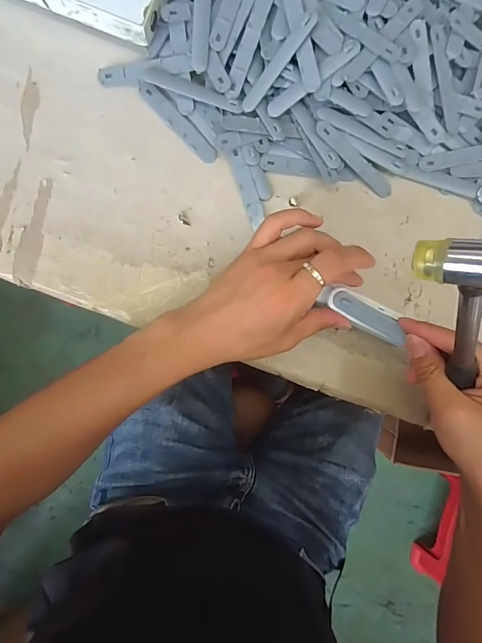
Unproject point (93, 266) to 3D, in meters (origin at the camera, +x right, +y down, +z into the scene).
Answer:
(-0.140, -0.052, 0.343)

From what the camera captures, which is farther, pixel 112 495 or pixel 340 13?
pixel 112 495

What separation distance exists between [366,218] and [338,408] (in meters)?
0.320

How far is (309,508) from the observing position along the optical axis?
1.575 ft

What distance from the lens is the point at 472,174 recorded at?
35.4 centimetres

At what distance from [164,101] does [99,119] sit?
6.4cm

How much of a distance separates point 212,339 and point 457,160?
298 mm

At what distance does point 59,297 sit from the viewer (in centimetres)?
34.4

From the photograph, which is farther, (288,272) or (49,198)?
(49,198)

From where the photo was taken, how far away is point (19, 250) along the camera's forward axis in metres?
0.341

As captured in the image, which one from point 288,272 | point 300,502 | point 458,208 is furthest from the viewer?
point 300,502

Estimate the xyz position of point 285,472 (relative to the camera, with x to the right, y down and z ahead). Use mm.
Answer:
(62, 209, 502)

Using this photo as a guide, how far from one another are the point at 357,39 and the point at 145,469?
516 millimetres

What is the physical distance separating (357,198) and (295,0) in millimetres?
178

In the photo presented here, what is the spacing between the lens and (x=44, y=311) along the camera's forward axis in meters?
1.000

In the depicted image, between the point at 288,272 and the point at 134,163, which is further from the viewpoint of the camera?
the point at 134,163

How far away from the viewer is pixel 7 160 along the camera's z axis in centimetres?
33.8

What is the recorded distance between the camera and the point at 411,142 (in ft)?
1.147

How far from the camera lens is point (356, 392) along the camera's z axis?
357mm

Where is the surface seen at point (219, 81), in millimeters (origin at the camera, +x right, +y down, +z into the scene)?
(-20, -220, 332)

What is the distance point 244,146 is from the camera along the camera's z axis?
13.52 inches

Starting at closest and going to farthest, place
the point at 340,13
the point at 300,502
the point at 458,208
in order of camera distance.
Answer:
the point at 340,13
the point at 458,208
the point at 300,502

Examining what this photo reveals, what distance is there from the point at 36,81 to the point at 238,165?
0.203 metres
